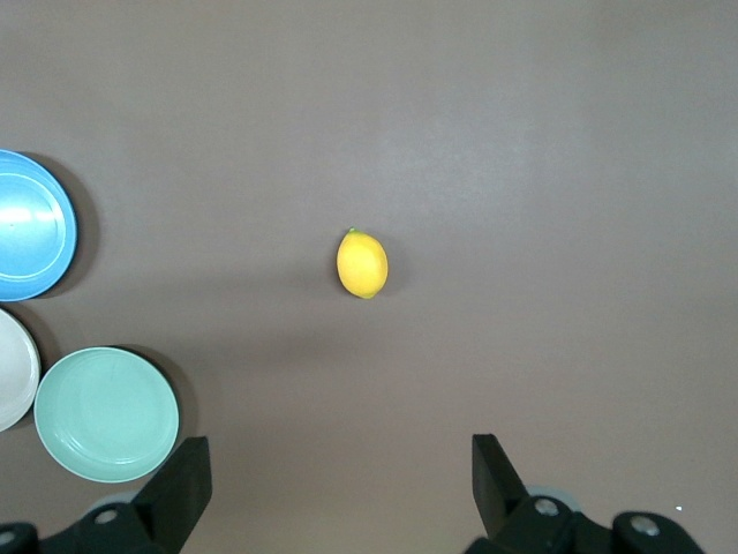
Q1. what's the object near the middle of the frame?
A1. It's a lemon.

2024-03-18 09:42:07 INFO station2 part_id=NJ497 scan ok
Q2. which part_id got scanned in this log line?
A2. The scanned part_id is NJ497.

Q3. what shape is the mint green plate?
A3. The mint green plate is round.

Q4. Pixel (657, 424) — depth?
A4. approx. 0.645 metres

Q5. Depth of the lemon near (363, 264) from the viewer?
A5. approx. 0.555 metres

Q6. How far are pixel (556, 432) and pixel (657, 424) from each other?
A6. approx. 0.148 metres

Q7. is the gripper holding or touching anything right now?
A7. No, the gripper is open and isn't holding anything.

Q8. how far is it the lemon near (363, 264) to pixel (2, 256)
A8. approx. 0.490 metres

